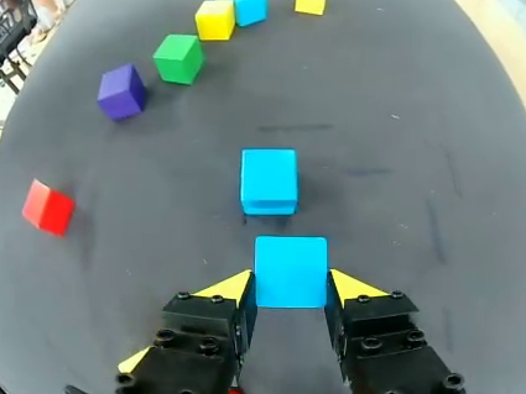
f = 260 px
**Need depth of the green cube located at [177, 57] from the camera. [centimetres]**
16.8 centimetres.

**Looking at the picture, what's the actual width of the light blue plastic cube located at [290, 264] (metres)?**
0.029 metres.

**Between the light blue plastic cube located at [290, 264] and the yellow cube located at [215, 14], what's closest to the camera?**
The light blue plastic cube.

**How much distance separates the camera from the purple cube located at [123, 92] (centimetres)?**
15.4 centimetres.

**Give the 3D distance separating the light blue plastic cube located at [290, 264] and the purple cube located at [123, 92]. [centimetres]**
17.0 centimetres.

